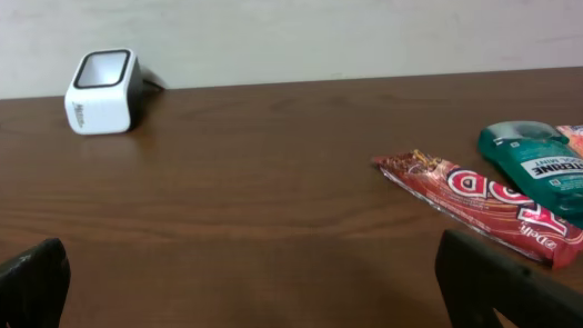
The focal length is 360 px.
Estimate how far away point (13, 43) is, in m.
0.60
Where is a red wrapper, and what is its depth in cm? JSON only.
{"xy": [502, 215], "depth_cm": 28.3}
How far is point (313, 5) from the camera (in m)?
0.54
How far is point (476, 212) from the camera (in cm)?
29.5
